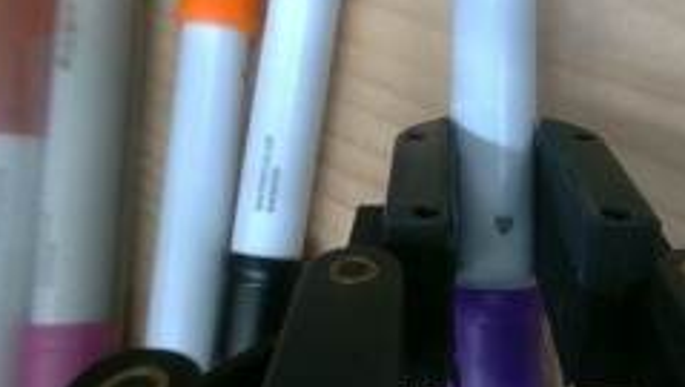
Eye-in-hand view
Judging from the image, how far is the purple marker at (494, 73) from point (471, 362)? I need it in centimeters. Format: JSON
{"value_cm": 4.4}
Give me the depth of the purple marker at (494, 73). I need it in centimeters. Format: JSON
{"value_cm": 9.2}
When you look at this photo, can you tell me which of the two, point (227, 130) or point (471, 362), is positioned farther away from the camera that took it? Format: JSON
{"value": "point (227, 130)"}
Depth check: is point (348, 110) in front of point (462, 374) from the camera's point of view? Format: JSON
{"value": false}
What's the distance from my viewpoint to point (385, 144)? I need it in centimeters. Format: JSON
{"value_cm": 13.5}
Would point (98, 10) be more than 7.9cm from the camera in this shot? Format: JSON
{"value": true}
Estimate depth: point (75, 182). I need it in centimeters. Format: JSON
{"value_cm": 14.2}
